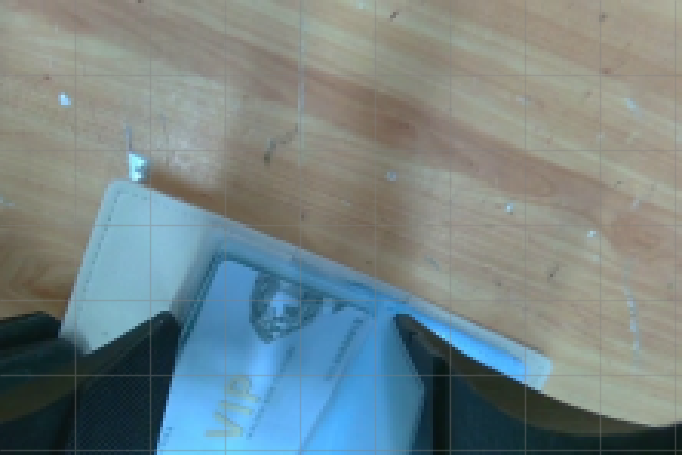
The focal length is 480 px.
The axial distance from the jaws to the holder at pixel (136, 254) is 1.4 cm.
